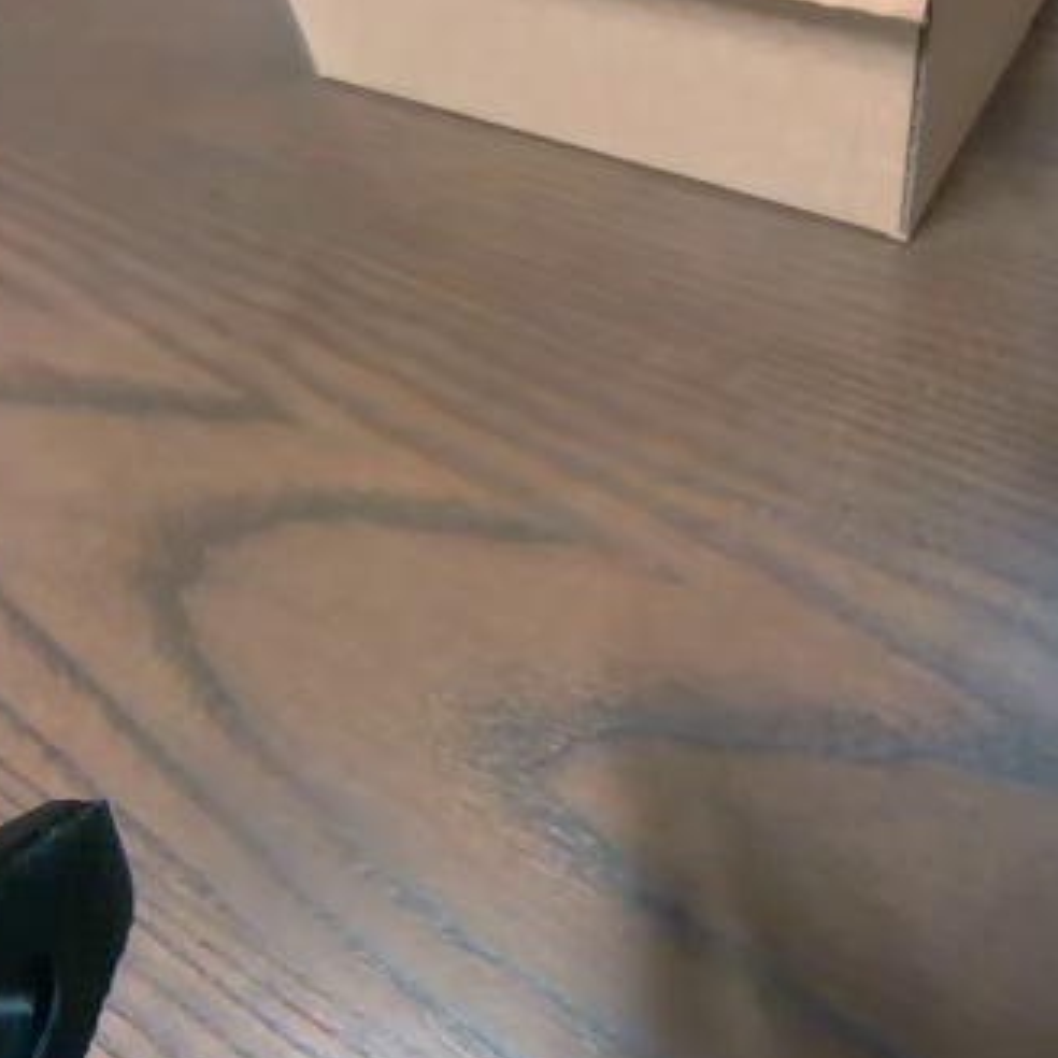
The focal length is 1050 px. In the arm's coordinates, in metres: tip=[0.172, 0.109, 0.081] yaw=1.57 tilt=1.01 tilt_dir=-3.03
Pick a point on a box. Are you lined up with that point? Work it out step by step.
Box: at (762, 53)
Where the gripper would land if it went straight down: (706, 1012)
Error right in the image ~ 0.024 m
Error up in the image ~ 0.182 m
Image right, in the arm's axes = (cos(yaw), sin(yaw)) = (cos(1.57), sin(1.57)) = (0.001, 1.000)
Image up, in the arm's axes = (-sin(yaw), cos(yaw)) = (-1.000, 0.001)
Move = error right * image right + error up * image up = 0.024 * (0.001, 1.000) + 0.182 * (-1.000, 0.001) = (-0.182, 0.024) m
Target = tip + move = (0.172, 0.109) + (-0.182, 0.024) = (-0.010, 0.133) m
Length of the move = sqrt((-0.182)**2 + 0.024**2) = 0.184 m
Lined up (within 0.02 m)? 0.184 >= 0.02, so no
